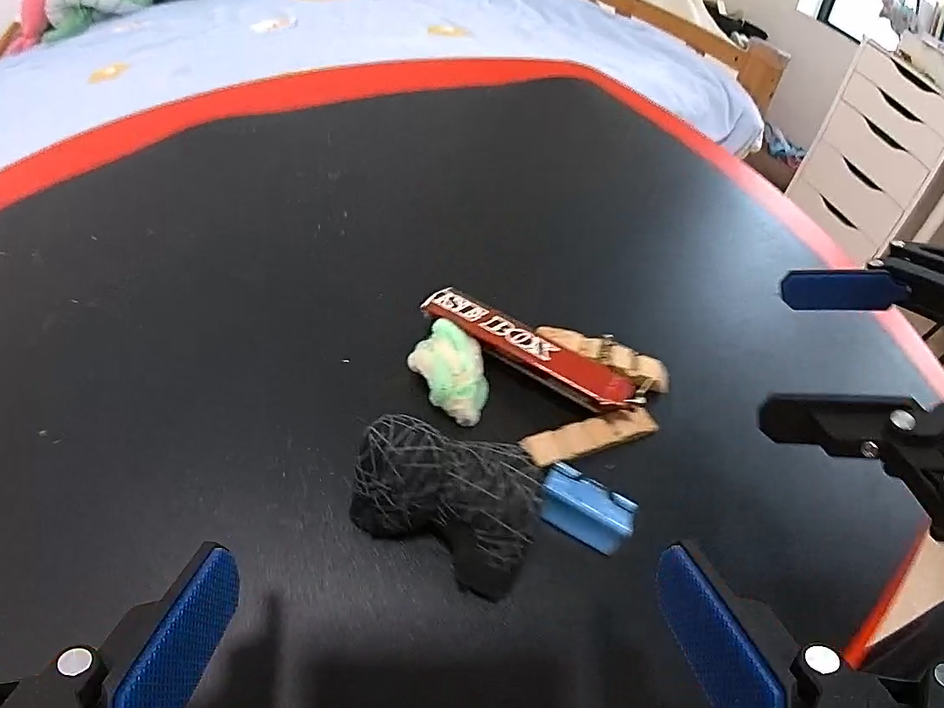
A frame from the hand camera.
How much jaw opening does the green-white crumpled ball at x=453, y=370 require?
1.3 inches
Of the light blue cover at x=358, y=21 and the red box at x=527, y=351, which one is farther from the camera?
the light blue cover
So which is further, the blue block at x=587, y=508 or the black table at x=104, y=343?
the black table
